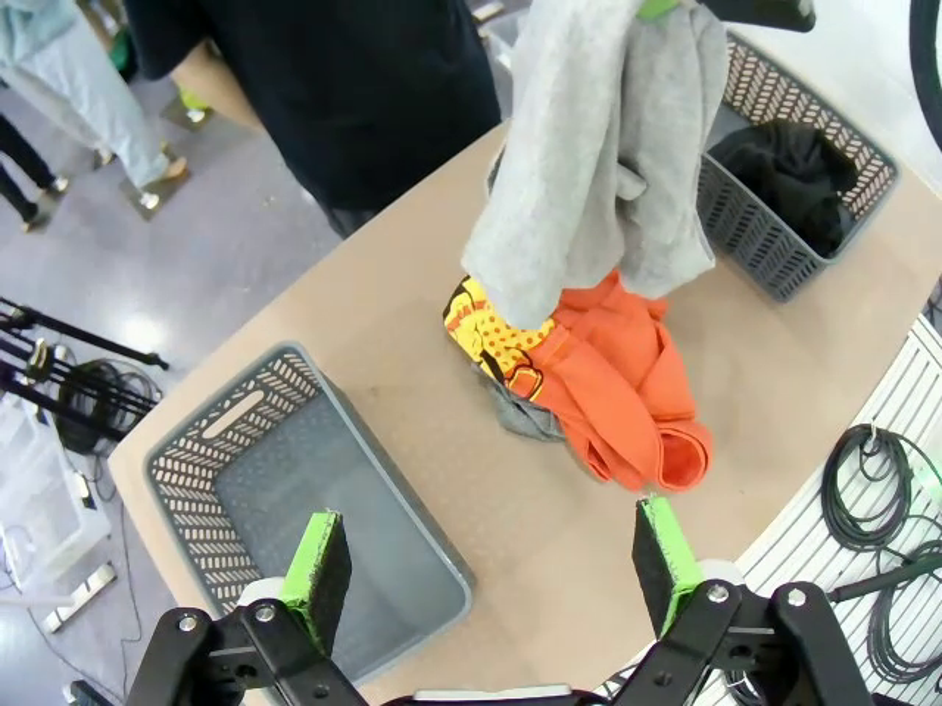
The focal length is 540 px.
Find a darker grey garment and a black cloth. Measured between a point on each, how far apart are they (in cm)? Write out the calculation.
Darker grey garment: pixel (521, 418), depth: about 54.8 cm
Black cloth: pixel (786, 162), depth: about 46.3 cm
Offset in the image plane: about 38.4 cm
Depth offset = 54.8 - 46.3 = 8.5 cm
Straight-line distance = sqrt(offset in the image plane^2 + depth offset^2) = sqrt(38.4^2 + 8.5^2) = 39.3 cm
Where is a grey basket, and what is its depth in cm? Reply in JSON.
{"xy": [763, 94], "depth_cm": 58.0}
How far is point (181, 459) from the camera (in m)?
0.515
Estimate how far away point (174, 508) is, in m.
0.476
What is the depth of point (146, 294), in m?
1.780
